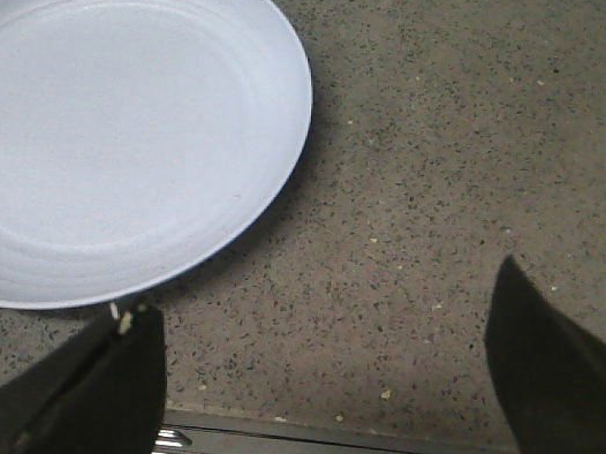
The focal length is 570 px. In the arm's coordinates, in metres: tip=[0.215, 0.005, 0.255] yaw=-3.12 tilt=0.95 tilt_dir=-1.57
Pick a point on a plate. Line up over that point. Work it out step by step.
Plate: pixel (128, 86)
Spot straight below the gripper: (317, 447)
Offset right in the image ≈ -0.108 m
Offset up in the image ≈ 0.189 m
Image right, in the arm's axes = (cos(yaw), sin(yaw)) = (cos(-3.12), sin(-3.12)) = (-1.000, -0.022)
Image up, in the arm's axes = (-sin(yaw), cos(yaw)) = (0.022, -1.000)
Move = offset right * image right + offset up * image up = -0.108 * (-1.000, -0.022) + 0.189 * (0.022, -1.000) = (0.112, -0.187) m
New position = tip + move = (0.215, 0.005) + (0.112, -0.187) = (0.327, -0.182) m
Length of the move = sqrt(0.112^2 + (-0.187)^2) = 0.218 m
Lined up before the move (within 0.02 m)? 0.218 >= 0.02, so no
